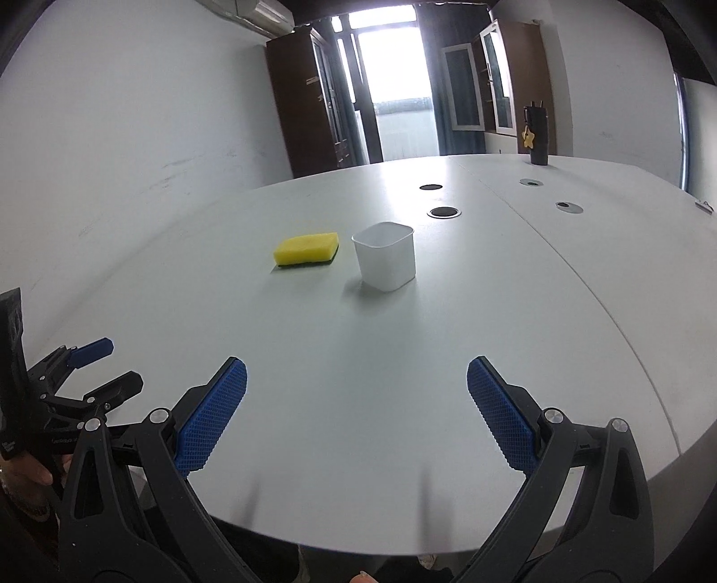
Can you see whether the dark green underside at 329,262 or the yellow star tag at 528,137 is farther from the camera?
My answer is the yellow star tag.
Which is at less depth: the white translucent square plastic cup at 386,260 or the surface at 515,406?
The surface at 515,406 is closest.
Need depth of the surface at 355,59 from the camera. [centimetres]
Around 257.5cm.
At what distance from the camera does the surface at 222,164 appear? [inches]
Its depth is about 55.6in.
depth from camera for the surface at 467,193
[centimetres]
57.2cm or so.
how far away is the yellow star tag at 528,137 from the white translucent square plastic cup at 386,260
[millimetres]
I get 857mm.
